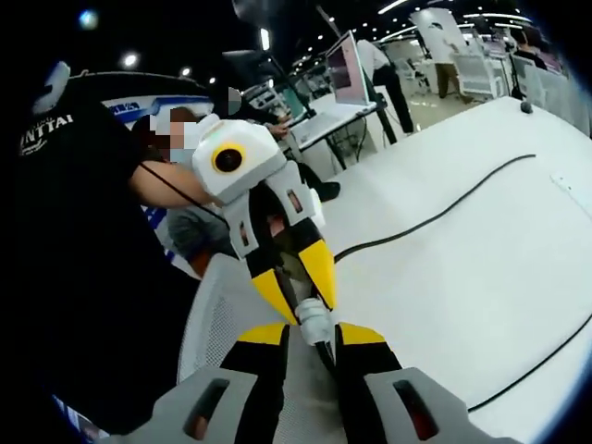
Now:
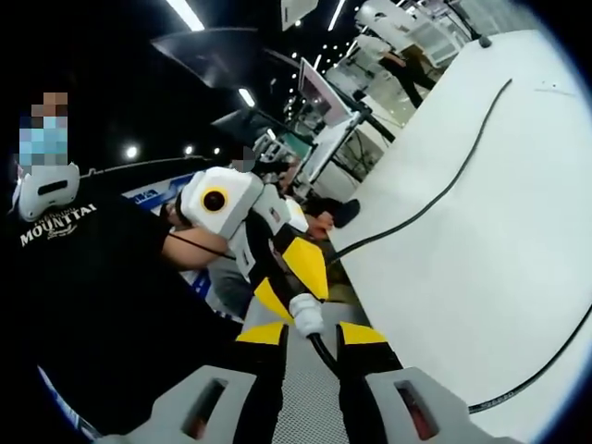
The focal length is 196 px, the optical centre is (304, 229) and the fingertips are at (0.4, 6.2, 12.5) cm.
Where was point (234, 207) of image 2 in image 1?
[246, 173]
